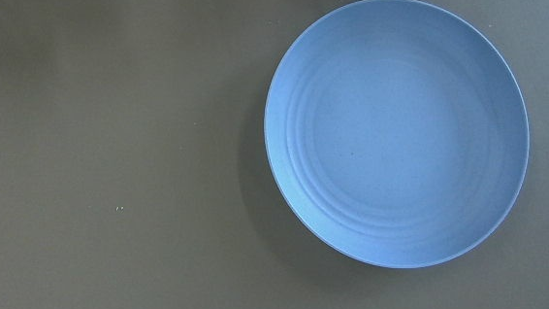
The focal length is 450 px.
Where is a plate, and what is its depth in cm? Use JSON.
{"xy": [397, 135], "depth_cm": 39.9}
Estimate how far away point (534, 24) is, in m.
0.428
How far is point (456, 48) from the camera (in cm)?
40.7
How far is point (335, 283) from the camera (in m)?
0.378
